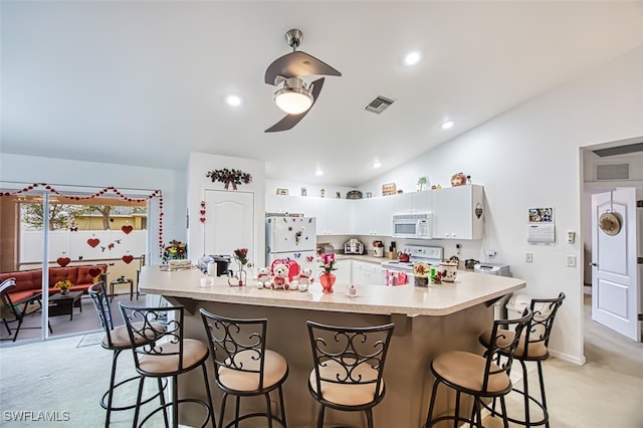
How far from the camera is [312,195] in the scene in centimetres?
604

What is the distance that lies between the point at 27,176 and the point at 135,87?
2.62 metres

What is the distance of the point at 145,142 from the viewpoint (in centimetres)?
372

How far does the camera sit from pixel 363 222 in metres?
5.92

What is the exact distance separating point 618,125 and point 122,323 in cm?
694

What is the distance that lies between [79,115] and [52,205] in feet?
6.30

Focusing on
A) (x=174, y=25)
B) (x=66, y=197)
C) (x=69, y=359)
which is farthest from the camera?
(x=66, y=197)

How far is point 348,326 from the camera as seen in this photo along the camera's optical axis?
1.88 m

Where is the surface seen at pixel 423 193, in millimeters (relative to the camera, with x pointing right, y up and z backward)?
(1631, 329, -4594)

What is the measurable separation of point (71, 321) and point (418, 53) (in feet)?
19.4

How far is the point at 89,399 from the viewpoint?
2572 millimetres

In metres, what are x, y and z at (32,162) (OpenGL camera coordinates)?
(-3.94, 0.71, -3.92)

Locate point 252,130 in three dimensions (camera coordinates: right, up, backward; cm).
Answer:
(-88, 107, -368)

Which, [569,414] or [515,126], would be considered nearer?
[569,414]

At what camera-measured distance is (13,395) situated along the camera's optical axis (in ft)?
8.64

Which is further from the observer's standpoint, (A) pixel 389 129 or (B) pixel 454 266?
(A) pixel 389 129

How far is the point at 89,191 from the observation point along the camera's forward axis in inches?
167

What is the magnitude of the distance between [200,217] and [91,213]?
6.00 ft

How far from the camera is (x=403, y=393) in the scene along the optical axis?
5.92ft

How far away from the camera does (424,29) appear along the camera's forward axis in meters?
2.33

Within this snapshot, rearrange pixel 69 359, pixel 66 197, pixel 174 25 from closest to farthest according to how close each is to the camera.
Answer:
pixel 174 25, pixel 69 359, pixel 66 197

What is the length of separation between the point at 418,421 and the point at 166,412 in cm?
181

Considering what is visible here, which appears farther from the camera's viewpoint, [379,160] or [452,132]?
[379,160]
